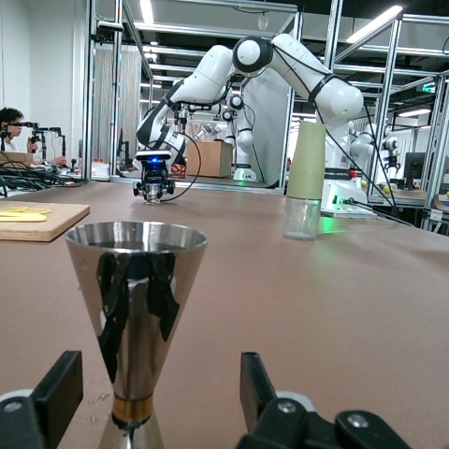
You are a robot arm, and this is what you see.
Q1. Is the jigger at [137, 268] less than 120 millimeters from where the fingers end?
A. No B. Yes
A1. B

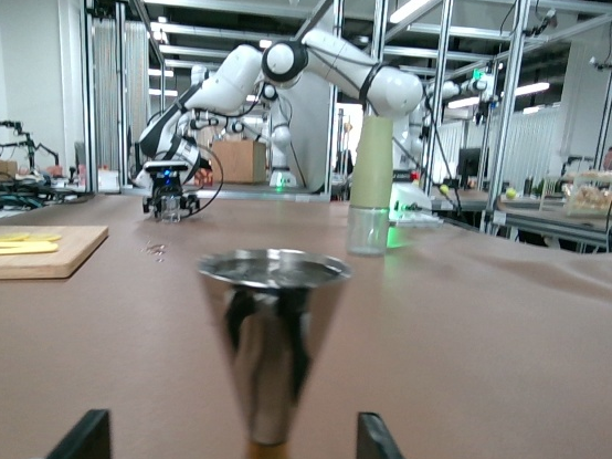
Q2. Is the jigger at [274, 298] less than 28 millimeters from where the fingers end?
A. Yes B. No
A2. B

